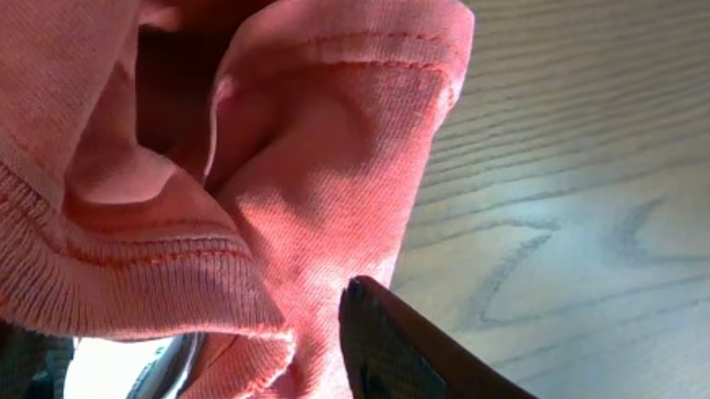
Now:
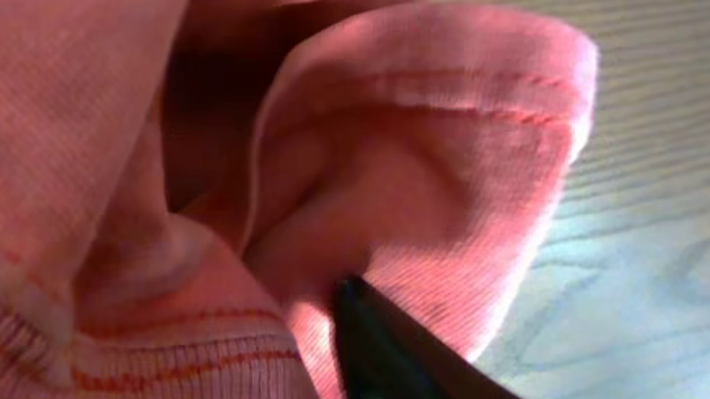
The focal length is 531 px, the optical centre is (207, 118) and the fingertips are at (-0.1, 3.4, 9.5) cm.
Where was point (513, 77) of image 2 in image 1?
[402, 35]
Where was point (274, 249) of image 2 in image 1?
[234, 187]
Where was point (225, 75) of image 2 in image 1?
[195, 54]
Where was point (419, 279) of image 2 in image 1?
[339, 198]
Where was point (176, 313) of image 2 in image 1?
[149, 219]
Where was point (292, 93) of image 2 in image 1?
[243, 59]
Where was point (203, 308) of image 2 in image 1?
[170, 217]
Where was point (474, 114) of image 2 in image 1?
[375, 65]
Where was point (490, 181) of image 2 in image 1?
[385, 114]
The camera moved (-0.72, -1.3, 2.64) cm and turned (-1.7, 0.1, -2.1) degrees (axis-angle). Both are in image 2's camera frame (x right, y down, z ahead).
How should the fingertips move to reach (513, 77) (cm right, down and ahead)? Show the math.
In image 1: (402, 35)
Lens distortion: small
Corrected for the turn = (402, 35) rotated by (1.7, -0.1, 2.1) degrees = (405, 26)
Disparity in x = 405 − 513 = -108 px
Pixels from centre = 405 − 207 = 198 px
Depth = (focal length × move right − pixels from centre × move ahead) ÷ disparity = (531 × (-0.72) − 198 × 2.64) ÷ (-108) = (-382.32 − 522.72) ÷ (-108) = -905.04 ÷ (-108) = 8.4 cm
Right of the camera = (x − centre x) × depth ÷ focal length = (513 − 207) × 8.4 ÷ 531 = 4.8 cm
Down from the camera = (y − centre y) × depth ÷ focal length = (77 − 118) × 8.4 ÷ 531 = -0.6 cm
Offset = (right, down, depth) − fingertips = (4.8, -0.6, 8.4) − (-0.1, 3.4, 9.5) = (4.9, -4.0, -1.1) cm
Would the fingertips close on that exact spot? no
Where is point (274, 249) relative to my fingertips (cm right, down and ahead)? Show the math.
In image 1: (234, 187)
Lens distortion: small
Corrected for the turn = (234, 187) rotated by (1.7, -0.1, 2.1) degrees = (231, 172)
Disparity in y = 172 − 249 = -77 px
Pixels from centre = 172 − 118 = 54 px
Depth = (focal length × move down − pixels from centre × move ahead) ÷ disparity = (531 × (-1.3) − 54 × 2.64) ÷ (-77) = (-690.3 − 142.56) ÷ (-77) = -832.86 ÷ (-77) = 10.8 cm
Right of the camera = (x − centre x) × depth ÷ focal length = (274 − 207) × 10.8 ÷ 531 = 1.4 cm
Down from the camera = (y − centre y) × depth ÷ focal length = (249 − 118) × 10.8 ÷ 531 = 2.7 cm
Offset = (right, down, depth) − fingertips = (1.4, 2.7, 10.8) − (-0.1, 3.4, 9.5) = (1.5, -0.7, 1.3) cm
Would the fingertips close on that exact spot? maybe
